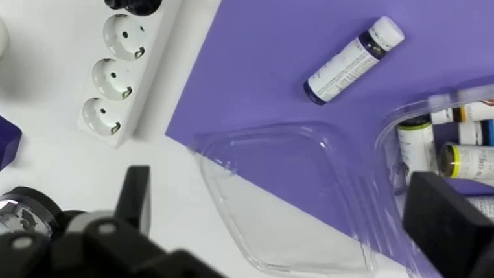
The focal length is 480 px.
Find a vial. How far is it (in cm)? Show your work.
Pixel: (351, 63)
Opposite edges: (309, 98), (396, 25)
Span in pixels = √((396 - 309)² + (98 - 25)²) = 114 px
Physical span ≈ 8.1 cm
Distance from the camera = focal length · physical span / span in pixels = 480 · 8.1 / 114 = 34.1 cm
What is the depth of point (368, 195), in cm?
42.7
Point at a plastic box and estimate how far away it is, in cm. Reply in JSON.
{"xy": [354, 188], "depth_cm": 42.8}
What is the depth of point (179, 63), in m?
0.427
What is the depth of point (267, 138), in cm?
43.5
